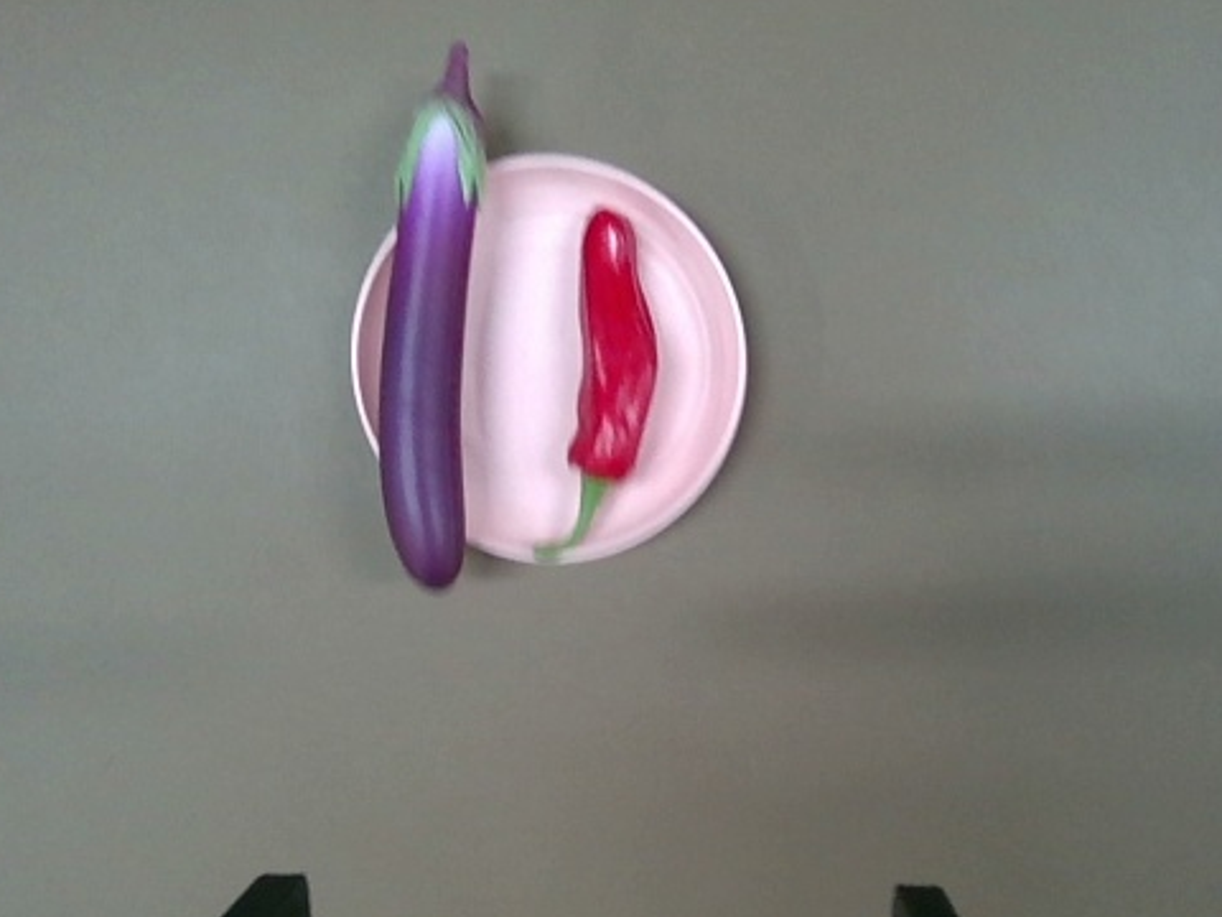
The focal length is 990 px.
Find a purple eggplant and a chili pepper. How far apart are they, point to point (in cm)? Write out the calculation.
Purple eggplant: at (439, 177), depth ≈ 44.0 cm
Chili pepper: at (619, 334), depth ≈ 47.8 cm
Offset across the image ≈ 10.1 cm
Depth offset = 47.8 - 44.0 = 3.8 cm
Straight-line distance = √(offset across the image² + depth offset²) = √(10.1² + 3.8²) = 10.8 cm
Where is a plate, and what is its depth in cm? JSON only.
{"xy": [523, 340], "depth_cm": 51.1}
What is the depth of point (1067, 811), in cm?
56.5
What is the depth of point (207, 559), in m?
0.535
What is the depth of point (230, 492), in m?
0.528
